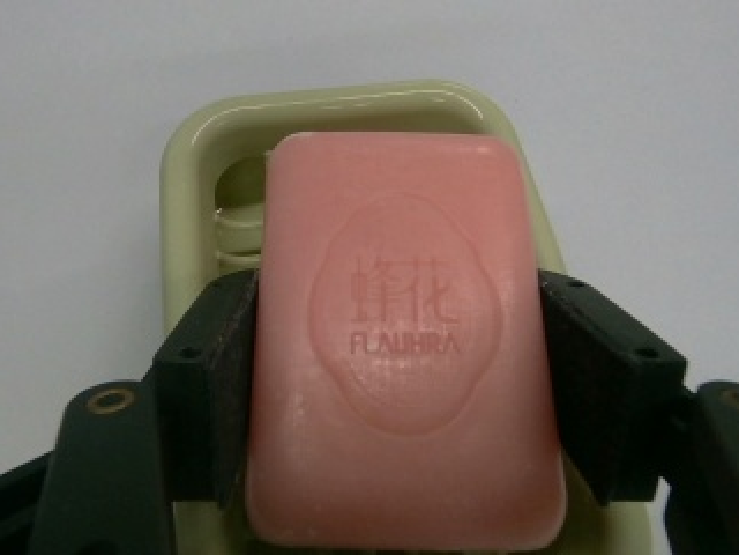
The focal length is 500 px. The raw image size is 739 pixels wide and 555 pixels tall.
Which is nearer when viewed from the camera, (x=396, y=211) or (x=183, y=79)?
(x=396, y=211)

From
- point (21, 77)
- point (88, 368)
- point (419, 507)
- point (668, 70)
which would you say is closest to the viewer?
point (419, 507)

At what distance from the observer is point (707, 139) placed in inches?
6.72

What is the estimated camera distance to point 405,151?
0.087m

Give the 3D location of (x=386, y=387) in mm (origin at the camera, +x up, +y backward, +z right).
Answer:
(-16, -72, 2)

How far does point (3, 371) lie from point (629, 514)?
14.0 centimetres

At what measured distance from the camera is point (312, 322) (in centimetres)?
7.5

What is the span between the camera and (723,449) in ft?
0.188

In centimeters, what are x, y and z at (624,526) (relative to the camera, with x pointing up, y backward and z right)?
(-4.1, -8.5, 4.2)

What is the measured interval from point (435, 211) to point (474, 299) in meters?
0.016

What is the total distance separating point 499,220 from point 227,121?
0.228 ft

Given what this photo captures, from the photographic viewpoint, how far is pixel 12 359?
121 mm

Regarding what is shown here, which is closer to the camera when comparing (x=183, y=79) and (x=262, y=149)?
(x=262, y=149)

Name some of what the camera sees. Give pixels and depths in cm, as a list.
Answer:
- pale green soap dish (197, 174): 11.2 cm
- pink soap bar (405, 336): 7.4 cm

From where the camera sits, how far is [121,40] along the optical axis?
160 millimetres

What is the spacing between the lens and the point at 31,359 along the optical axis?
4.80 inches

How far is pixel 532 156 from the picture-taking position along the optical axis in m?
0.161

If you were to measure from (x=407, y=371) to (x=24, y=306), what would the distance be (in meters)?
0.110
